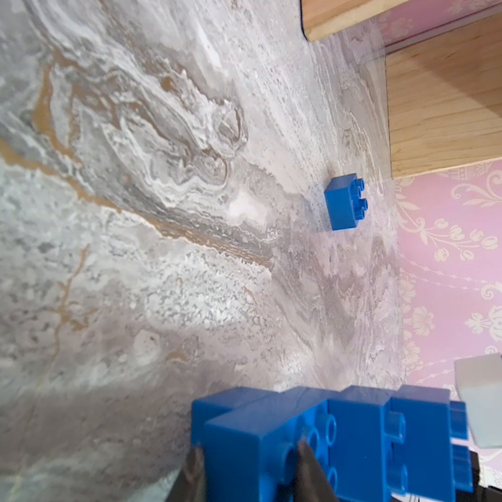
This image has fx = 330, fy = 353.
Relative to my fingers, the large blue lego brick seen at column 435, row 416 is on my right.
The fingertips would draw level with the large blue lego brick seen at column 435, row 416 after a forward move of 2.2 cm.
